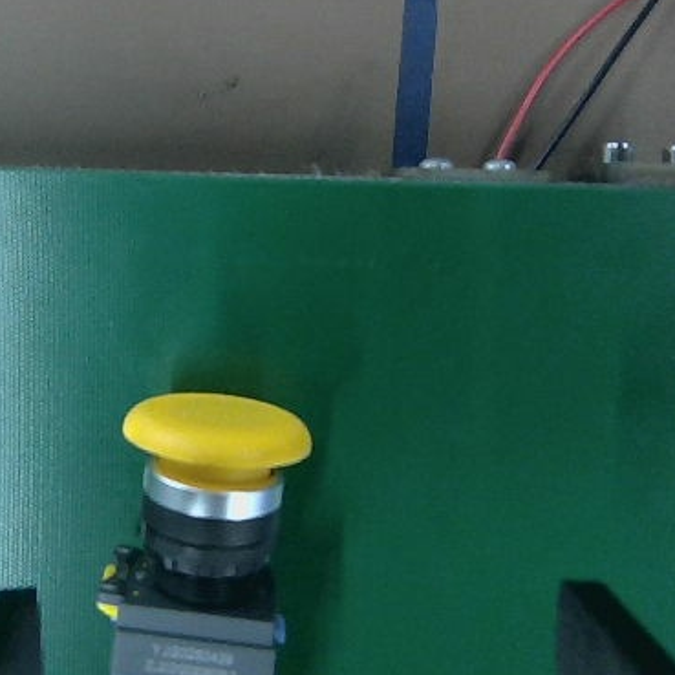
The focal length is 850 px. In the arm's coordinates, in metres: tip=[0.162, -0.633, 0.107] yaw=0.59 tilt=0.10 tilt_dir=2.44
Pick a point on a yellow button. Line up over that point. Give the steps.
Yellow button: pixel (213, 439)
Spot straight below the gripper: (286, 543)
Gap right in the image: about -0.015 m
Gap up in the image: about 0.029 m
Image right, in the arm's axes = (cos(yaw), sin(yaw)) = (cos(0.59), sin(0.59)) = (0.831, 0.556)
Image up, in the arm's axes = (-sin(yaw), cos(yaw)) = (-0.556, 0.831)
Move = gap right * image right + gap up * image up = -0.015 * (0.831, 0.556) + 0.029 * (-0.556, 0.831) = (-0.029, 0.016) m
Goal = tip + move = (0.162, -0.633) + (-0.029, 0.016) = (0.133, -0.617) m
Length of the move = sqrt((-0.029)^2 + 0.016^2) = 0.033 m
Lined up to begin with (within 0.02 m)? 0.033 >= 0.02, so no
